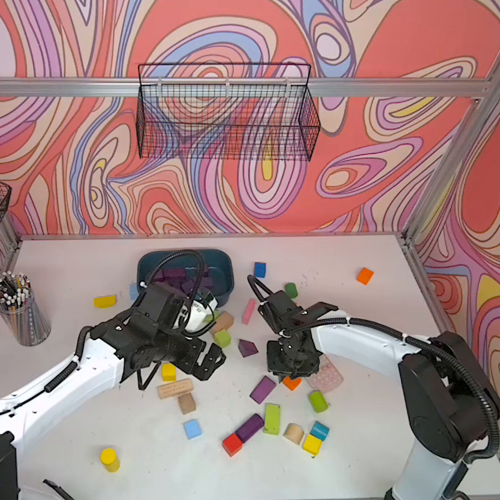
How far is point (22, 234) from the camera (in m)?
1.256
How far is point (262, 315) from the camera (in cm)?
80.4
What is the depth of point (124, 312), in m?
0.649
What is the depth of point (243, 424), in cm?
86.3
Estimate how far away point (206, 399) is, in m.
0.914
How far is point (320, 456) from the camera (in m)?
0.842
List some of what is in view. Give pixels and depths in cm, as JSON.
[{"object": "purple brick", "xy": [265, 386], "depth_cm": 92.6}, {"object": "purple long brick", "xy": [255, 422], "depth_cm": 86.1}, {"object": "yellow wooden cylinder", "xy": [109, 456], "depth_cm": 78.7}, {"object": "pen holder cup", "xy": [12, 295], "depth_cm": 86.7}, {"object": "red wooden cube", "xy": [232, 444], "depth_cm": 84.1}, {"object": "green cylinder near calculator", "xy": [316, 399], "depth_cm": 89.2}]
